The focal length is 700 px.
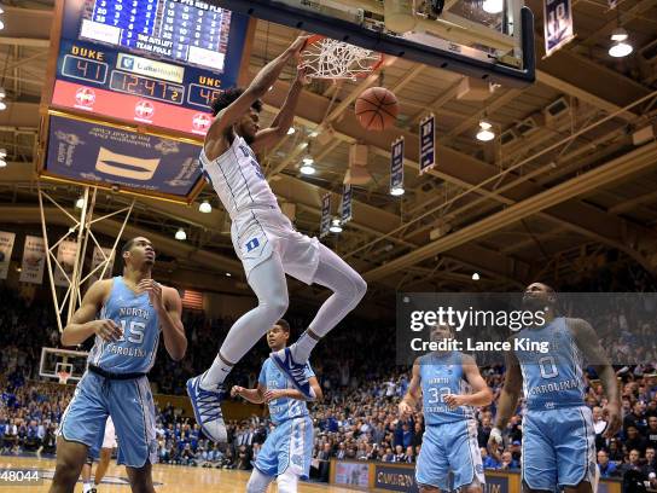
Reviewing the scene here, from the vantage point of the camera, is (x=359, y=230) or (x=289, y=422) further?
(x=359, y=230)

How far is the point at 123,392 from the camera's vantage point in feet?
14.7

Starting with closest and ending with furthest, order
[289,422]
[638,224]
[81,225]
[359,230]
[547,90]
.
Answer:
[289,422] → [81,225] → [547,90] → [638,224] → [359,230]

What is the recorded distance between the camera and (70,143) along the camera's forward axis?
10.5 m

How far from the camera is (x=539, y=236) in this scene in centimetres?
2353

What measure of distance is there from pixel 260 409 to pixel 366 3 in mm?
30064

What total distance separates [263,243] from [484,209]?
1957 cm

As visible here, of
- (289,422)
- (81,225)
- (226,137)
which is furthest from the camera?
(81,225)

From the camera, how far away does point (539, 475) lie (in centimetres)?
488

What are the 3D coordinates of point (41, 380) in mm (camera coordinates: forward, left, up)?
(28239, 11617, -5405)

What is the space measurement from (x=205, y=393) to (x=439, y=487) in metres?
3.54

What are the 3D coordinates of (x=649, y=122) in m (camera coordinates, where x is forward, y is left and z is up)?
(15.25, -7.02, 2.71)

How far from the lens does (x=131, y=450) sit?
428 cm

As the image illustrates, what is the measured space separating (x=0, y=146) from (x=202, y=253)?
32.9ft

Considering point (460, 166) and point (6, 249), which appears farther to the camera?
point (6, 249)

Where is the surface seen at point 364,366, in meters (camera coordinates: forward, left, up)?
(32.87, -1.68, -5.67)

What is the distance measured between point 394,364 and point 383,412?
11.7m

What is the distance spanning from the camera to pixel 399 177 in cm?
1541

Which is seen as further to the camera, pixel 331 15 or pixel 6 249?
pixel 6 249

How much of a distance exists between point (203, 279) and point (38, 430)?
15.2 m

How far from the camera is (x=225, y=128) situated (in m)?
3.84

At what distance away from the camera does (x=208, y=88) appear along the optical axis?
9.82 m

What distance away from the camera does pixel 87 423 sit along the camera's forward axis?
4.29 m
